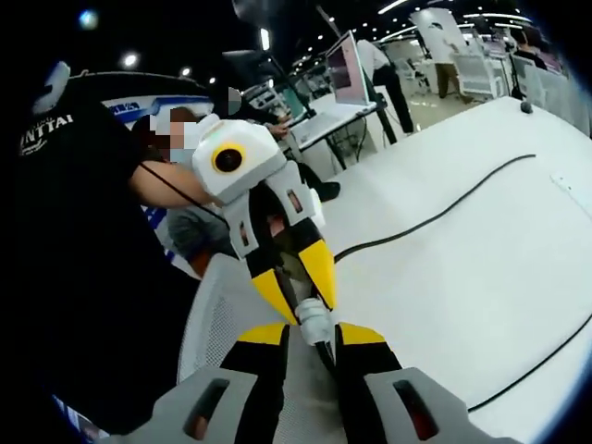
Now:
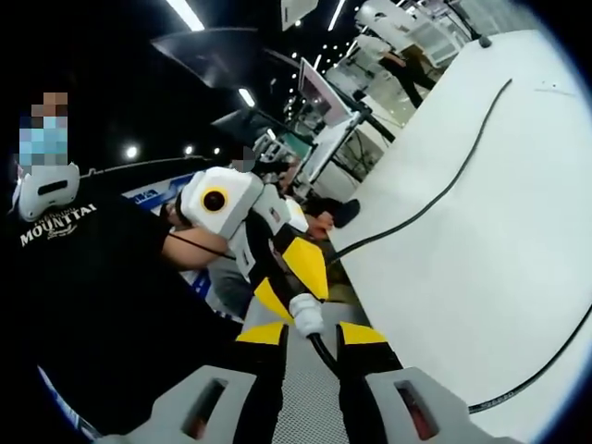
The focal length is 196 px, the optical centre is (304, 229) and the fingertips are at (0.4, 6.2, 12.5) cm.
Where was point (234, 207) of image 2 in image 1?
[246, 173]
